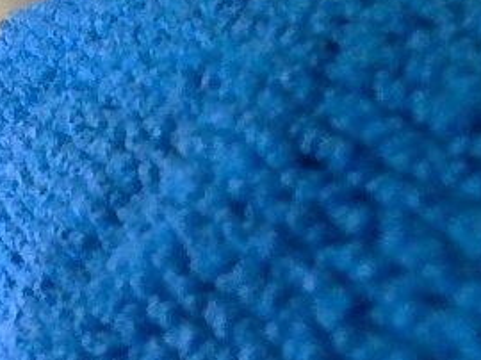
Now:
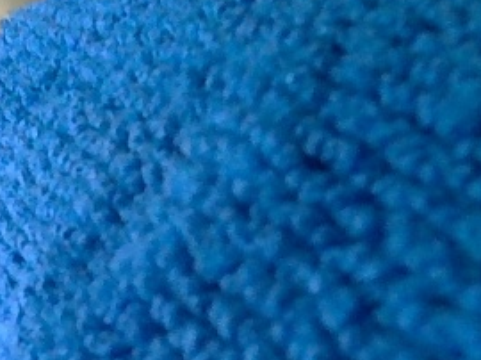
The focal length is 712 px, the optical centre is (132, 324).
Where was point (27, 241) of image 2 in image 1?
moved
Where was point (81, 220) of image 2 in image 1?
moved
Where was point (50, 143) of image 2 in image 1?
moved
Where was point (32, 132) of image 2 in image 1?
moved
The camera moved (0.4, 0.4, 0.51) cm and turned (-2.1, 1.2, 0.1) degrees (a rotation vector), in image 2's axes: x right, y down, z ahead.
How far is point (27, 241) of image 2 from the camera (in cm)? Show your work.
Match in image 1: it moved, so can't triangulate
Depth by eye ~ 8.1 cm
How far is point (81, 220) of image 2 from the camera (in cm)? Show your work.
Match in image 1: it moved, so can't triangulate
Depth by eye ~ 7.6 cm
